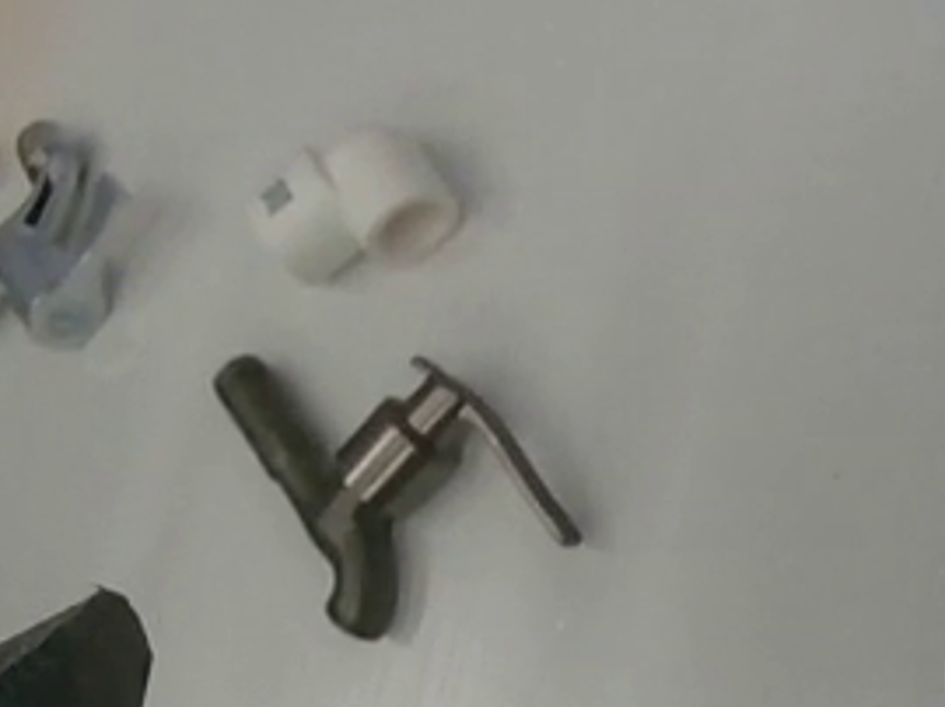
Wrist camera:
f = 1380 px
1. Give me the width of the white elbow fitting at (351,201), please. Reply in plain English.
It's about 3.9 centimetres across.
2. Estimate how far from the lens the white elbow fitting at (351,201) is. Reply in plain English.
I'd estimate 43.0 centimetres.
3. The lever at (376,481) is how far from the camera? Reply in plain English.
The camera is 41.0 centimetres from the lever at (376,481).
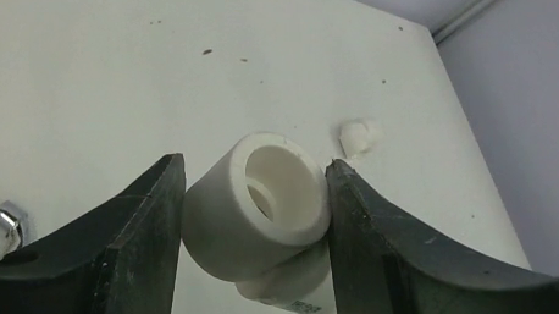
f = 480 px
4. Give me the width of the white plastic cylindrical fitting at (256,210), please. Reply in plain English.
It's about 4.4 centimetres across.
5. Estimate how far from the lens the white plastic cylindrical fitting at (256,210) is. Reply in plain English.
I'd estimate 11.7 centimetres.
